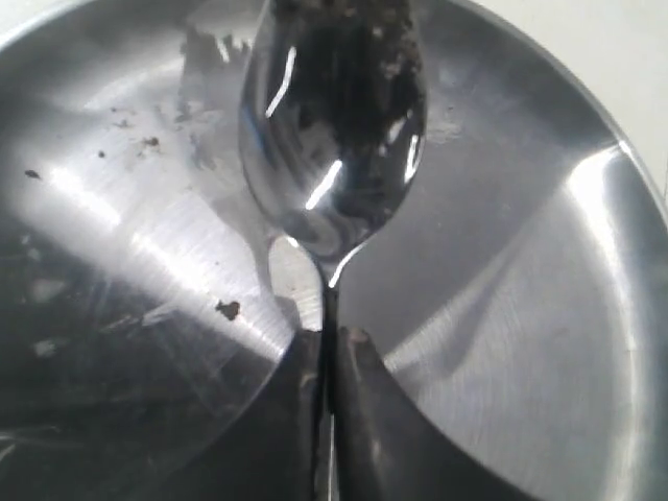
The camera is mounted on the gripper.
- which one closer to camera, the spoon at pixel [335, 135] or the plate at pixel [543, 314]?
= spoon
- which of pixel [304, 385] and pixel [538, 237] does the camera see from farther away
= pixel [538, 237]
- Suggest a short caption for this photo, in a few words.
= Shiny spoon over a metal plate
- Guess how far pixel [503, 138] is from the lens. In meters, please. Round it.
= 0.17
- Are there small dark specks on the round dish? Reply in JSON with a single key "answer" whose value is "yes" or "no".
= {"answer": "yes"}
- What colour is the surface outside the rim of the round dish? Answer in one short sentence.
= The surface outside the rim is off-white.
